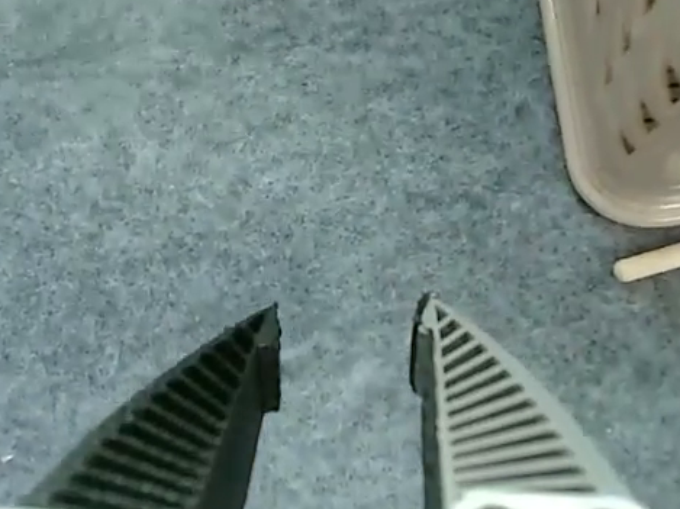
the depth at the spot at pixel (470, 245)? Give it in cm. 17.2cm.
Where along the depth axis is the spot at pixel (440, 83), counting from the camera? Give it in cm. 18.1cm.
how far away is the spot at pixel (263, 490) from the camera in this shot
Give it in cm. 16.9cm.
